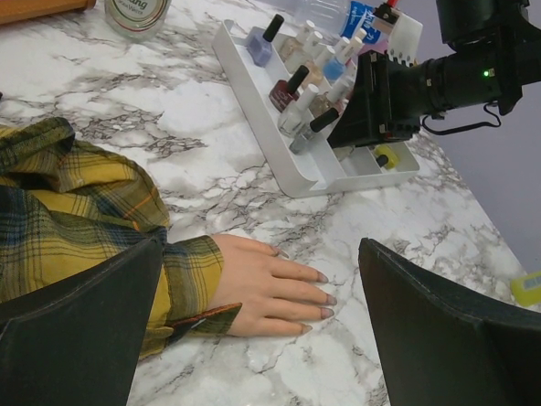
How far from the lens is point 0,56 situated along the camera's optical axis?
1.032ft

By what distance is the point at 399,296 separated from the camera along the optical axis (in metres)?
0.101

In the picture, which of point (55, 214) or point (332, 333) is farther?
point (332, 333)

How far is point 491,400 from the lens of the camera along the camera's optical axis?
0.063 meters

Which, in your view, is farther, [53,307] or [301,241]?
[301,241]

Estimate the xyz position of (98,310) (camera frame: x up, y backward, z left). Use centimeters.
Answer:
(-3.0, -9.9, 4.8)

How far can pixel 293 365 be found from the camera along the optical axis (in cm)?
30.8

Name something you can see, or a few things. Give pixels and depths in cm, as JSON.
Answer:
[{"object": "plaid sleeve", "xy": [69, 217], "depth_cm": 22.2}, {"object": "marble tabletop", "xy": [161, 116], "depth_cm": 37.6}, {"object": "nails", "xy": [330, 299], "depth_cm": 35.7}]

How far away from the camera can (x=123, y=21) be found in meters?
0.390

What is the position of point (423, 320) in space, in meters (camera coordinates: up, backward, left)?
(-0.028, -0.085, -0.037)

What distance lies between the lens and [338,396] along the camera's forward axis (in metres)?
0.315

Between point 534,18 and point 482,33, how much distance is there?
0.446m

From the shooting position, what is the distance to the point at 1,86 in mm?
300

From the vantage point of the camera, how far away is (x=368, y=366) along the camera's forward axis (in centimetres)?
34.9

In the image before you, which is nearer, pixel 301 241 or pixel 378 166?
pixel 301 241

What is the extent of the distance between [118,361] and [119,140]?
0.265 m

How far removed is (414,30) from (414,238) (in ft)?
0.890

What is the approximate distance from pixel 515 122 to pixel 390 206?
14.06 inches
